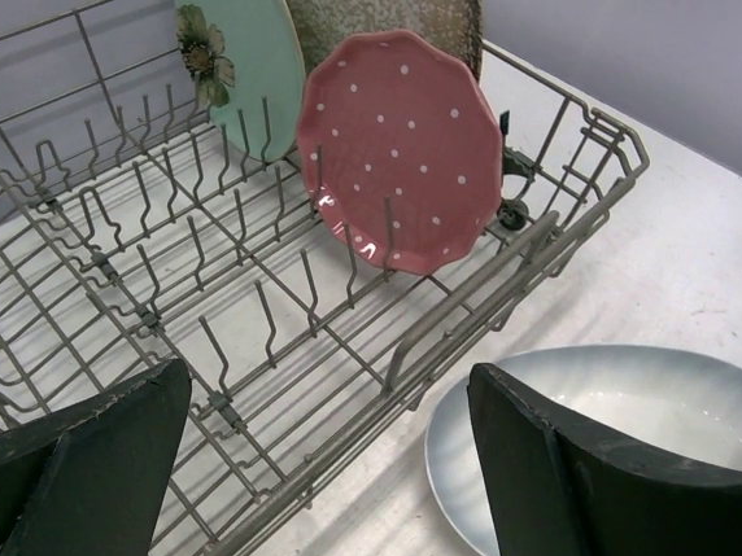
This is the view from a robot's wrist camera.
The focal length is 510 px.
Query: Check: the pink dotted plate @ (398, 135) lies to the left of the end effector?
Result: no
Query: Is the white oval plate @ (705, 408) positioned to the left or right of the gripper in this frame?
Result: Right, no doubt.
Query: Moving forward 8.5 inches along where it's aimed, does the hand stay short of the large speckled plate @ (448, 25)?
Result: yes
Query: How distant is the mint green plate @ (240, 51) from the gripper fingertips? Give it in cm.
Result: Close to 44.5 centimetres.
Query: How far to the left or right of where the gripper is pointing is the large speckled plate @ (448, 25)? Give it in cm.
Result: It's 7.9 centimetres to the right.
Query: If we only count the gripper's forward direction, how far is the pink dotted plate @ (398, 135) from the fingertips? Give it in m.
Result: Estimated 0.291 metres.
